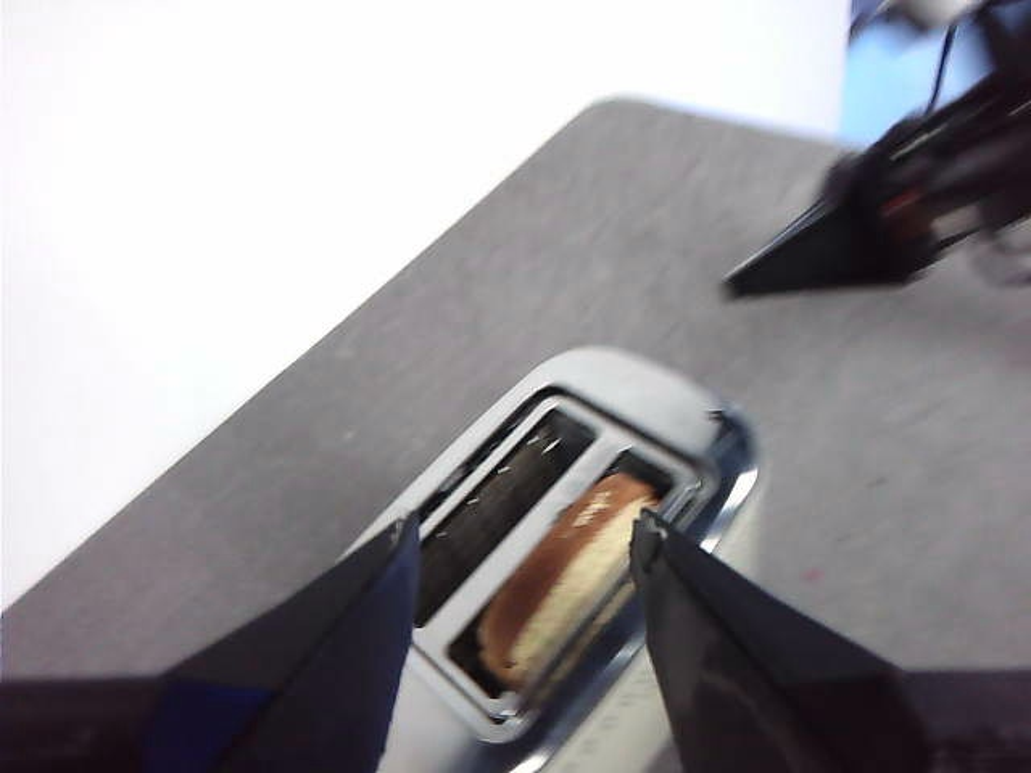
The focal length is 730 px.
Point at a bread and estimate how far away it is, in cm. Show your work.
Location: (567, 572)
Edges: (490, 668), (641, 482)
Size in pixels = sqrt((641 - 490)^2 + (668 - 482)^2) = 240 px
True size ≈ 10.7 cm
Distance from the camera = focal length * true size / size in pixels = 730 * 10.7 / 240 = 32.5 cm
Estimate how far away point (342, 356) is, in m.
0.75
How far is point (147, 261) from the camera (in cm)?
60.5
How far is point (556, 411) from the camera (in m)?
0.42
